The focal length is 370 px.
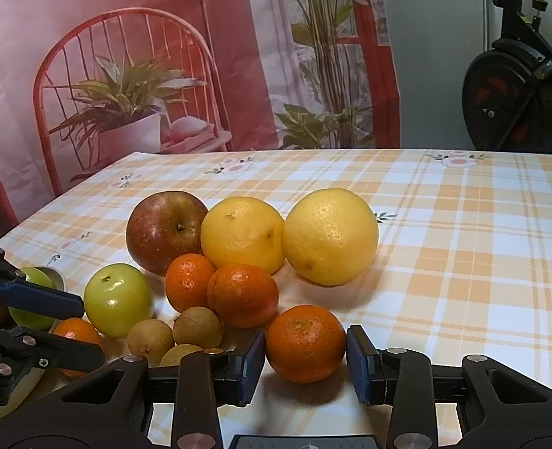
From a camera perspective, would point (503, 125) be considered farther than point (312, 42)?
Yes

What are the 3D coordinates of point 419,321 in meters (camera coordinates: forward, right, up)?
(0.178, 0.075, -0.050)

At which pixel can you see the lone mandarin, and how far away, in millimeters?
(304, 342), 136 millimeters

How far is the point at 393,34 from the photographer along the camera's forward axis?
1218mm

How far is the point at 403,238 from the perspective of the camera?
0.248 m

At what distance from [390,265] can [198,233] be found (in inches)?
5.33

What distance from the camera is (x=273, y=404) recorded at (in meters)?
0.156

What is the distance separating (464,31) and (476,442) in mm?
1617

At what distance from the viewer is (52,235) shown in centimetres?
42.2

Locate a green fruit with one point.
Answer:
(35, 277)

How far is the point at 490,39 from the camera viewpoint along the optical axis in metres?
1.221

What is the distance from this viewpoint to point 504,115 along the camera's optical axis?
1051 mm

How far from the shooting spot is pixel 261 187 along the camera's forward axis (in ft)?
1.274

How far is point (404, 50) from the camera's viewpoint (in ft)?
4.075

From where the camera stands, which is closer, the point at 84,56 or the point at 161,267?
the point at 161,267

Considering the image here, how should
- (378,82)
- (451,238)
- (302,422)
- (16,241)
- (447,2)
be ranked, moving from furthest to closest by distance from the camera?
(447,2) > (378,82) > (16,241) > (451,238) > (302,422)

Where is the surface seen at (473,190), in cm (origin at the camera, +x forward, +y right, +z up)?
(28.7, 17.0, 3.1)

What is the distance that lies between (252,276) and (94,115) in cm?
67.4

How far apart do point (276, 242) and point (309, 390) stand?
0.092 metres
